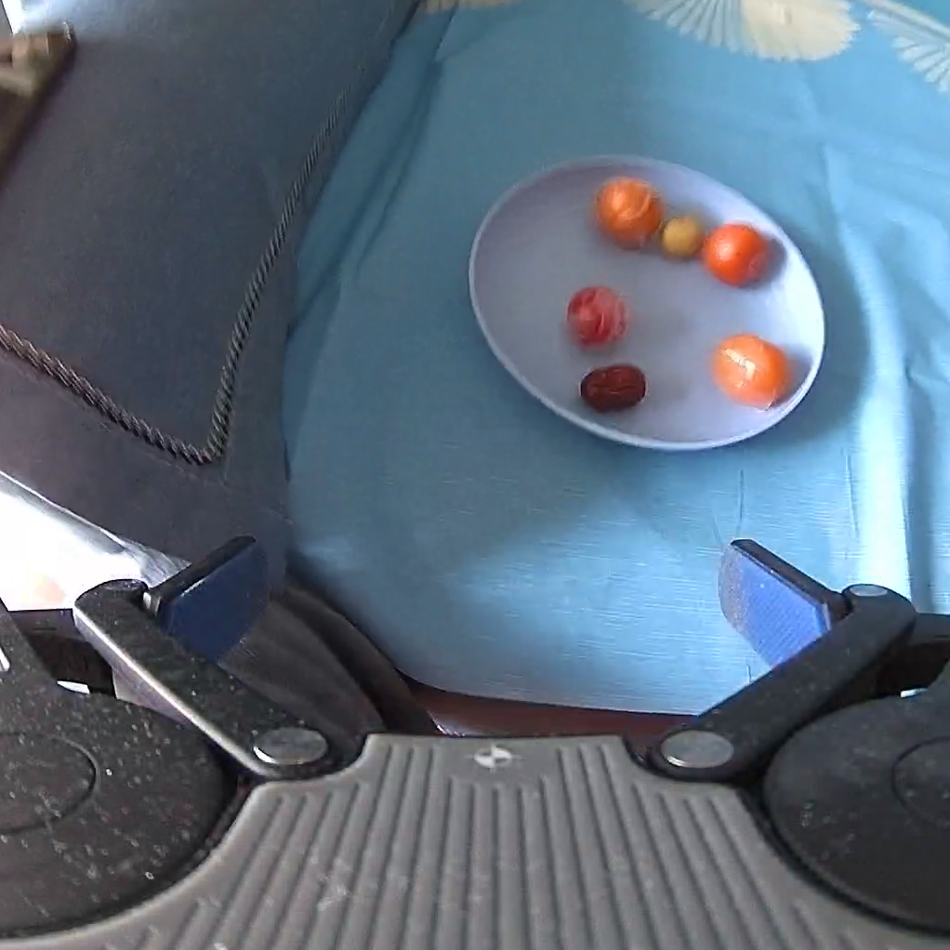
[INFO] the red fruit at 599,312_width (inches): 1.2
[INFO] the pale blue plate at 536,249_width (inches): 7.7
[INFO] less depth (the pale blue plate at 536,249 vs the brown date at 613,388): brown date
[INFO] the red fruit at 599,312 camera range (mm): 345
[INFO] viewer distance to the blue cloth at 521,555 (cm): 30.3
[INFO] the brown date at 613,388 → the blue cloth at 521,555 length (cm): 9.1
